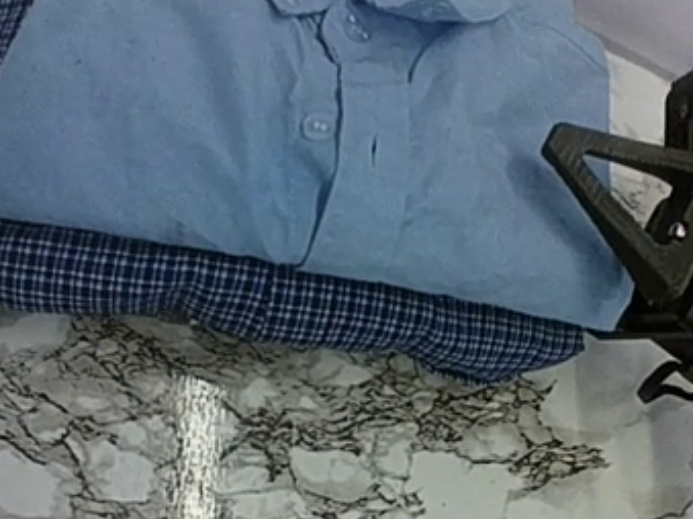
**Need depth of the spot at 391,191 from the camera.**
Depth: 24.6 cm.

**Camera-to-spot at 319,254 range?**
Its depth is about 24.1 cm.

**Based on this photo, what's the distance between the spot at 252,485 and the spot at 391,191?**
roughly 13.6 cm

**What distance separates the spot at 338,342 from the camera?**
The depth is 27.5 cm.

